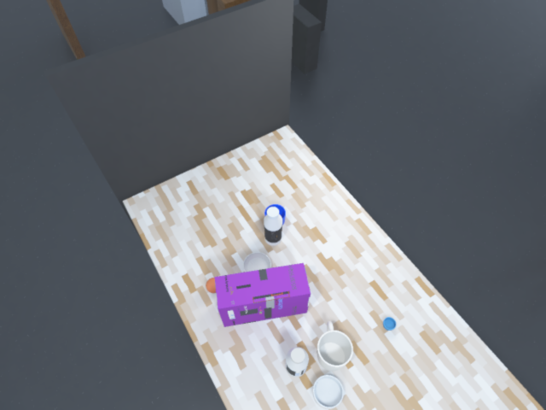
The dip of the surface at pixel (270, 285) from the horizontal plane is 0°.
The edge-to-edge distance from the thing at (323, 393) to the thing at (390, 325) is 17 centimetres.
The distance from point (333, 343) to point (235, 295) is 27 centimetres.
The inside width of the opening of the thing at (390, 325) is 3 centimetres.
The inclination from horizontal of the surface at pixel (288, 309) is 90°.
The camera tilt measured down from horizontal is 56°.
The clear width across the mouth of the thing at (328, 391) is 6 centimetres.
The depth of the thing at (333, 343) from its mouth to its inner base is 7 centimetres.
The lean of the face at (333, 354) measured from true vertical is 90°.
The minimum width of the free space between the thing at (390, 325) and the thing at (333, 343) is 11 centimetres.
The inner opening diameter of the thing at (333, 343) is 7 centimetres.
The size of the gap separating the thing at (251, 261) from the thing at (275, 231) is 4 centimetres.
